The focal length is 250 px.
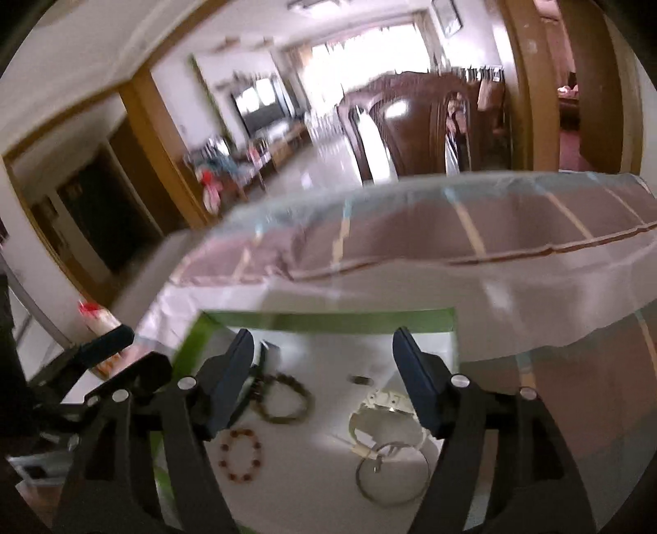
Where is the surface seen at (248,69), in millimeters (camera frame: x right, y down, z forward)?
(-1425, -3673, 3470)

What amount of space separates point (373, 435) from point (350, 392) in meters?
0.06

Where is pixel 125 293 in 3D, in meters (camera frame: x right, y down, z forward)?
(-2.746, 0.358, 2.671)

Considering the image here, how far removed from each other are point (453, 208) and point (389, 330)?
274mm

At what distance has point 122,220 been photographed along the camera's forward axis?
11.322ft

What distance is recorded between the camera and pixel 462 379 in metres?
0.08

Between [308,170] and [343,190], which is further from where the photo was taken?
[308,170]

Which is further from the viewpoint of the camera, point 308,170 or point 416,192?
point 308,170

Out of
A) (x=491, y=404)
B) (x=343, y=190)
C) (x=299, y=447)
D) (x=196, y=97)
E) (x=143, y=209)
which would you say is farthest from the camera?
(x=143, y=209)

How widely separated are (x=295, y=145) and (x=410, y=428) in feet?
15.30

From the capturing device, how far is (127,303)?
7.938 ft

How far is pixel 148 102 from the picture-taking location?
1.98 m

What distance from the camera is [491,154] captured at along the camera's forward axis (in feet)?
5.90

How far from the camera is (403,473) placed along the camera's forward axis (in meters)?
0.14

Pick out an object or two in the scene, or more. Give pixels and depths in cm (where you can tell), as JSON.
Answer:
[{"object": "silver bangle", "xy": [392, 473]}, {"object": "brown bead bracelet", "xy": [283, 397]}, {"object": "red bead bracelet", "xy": [240, 454]}, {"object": "white watch", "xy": [378, 405], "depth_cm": 17.4}]

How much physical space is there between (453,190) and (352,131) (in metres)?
0.48

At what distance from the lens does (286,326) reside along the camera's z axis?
247mm

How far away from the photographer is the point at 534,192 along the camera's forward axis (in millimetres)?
328
